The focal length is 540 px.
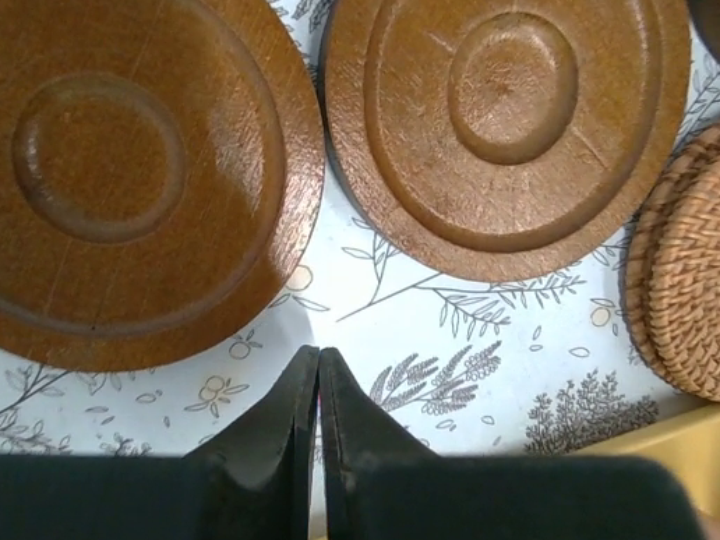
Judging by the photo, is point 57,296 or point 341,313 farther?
point 341,313

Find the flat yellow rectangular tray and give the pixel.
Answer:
(703, 463)

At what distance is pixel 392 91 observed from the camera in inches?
5.70

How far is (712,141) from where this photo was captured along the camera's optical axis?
0.178 m

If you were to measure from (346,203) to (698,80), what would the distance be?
12.1 cm

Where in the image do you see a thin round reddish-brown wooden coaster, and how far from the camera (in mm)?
(90, 150), 131 mm

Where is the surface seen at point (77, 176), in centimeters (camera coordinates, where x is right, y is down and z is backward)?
(-7.0, -2.3, -13.1)

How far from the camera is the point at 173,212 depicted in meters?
0.137

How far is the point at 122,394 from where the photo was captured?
152 mm

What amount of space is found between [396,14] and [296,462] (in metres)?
0.113

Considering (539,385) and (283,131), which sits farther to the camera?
(539,385)

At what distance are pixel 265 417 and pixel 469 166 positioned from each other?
9.6cm

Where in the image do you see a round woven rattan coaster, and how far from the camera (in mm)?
(717,268), 182 mm

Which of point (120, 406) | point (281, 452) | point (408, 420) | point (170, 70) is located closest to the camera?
point (281, 452)

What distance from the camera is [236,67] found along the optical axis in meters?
0.132

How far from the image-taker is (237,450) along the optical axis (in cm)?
7.7

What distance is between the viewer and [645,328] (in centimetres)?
19.1

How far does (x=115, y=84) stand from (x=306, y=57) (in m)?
0.049

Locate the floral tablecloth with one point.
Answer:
[466, 324]

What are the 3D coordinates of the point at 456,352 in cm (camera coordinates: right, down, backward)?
(3.2, 2.7, -17.9)

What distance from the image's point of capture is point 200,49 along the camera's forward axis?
0.129 metres
